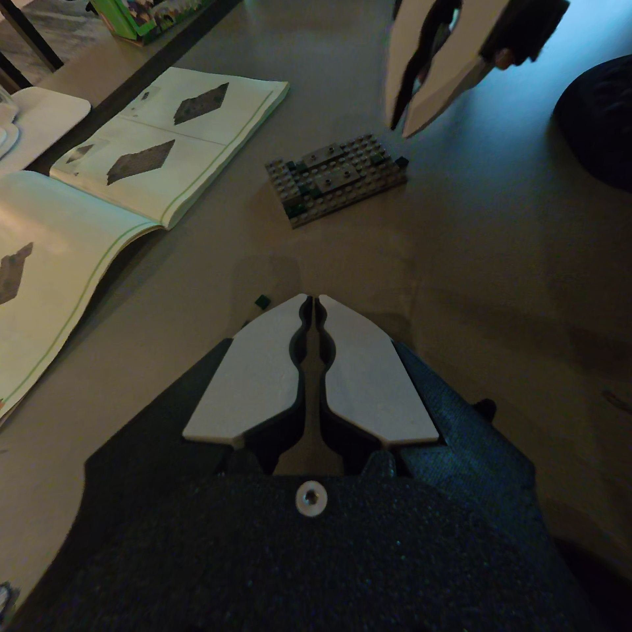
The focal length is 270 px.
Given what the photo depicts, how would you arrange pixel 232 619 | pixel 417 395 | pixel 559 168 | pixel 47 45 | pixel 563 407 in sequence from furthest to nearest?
pixel 47 45, pixel 559 168, pixel 563 407, pixel 417 395, pixel 232 619

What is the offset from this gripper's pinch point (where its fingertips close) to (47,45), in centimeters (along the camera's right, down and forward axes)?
(-126.1, -126.0, 110.2)

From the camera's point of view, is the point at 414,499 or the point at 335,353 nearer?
the point at 414,499

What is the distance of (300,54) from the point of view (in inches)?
11.84

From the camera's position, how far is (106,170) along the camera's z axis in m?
0.26

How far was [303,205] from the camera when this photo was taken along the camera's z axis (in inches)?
8.11

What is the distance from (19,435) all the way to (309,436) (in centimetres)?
19.0

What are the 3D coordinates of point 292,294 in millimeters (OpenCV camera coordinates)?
(-16, -15, 184)

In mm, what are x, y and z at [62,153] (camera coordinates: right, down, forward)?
(-283, -181, 296)

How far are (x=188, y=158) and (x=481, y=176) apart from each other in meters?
0.25

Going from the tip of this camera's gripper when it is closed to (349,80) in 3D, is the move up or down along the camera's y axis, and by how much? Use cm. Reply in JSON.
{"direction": "up", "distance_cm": 22.9}

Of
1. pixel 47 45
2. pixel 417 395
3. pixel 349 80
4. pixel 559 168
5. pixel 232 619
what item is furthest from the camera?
pixel 47 45

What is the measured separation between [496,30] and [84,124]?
0.41 m

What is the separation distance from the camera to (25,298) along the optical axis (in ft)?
0.68

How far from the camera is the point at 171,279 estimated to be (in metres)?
0.20

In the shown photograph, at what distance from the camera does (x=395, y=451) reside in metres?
0.06

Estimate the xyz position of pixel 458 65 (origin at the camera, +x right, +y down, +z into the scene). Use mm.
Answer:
(83, -146, 154)

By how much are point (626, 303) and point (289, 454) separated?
0.675 feet

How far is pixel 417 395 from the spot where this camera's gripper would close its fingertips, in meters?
0.08

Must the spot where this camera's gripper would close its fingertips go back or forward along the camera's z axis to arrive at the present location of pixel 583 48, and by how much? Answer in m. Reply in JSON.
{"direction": "forward", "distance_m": 0.090}

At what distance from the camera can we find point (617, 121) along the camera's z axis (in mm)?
176

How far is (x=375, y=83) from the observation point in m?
0.26

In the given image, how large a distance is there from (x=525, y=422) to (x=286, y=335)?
0.13 m

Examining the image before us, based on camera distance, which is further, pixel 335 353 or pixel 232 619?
pixel 335 353

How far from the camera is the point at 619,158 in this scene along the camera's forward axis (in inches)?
6.72

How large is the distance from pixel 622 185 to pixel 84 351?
38.4cm

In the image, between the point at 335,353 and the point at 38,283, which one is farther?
the point at 38,283
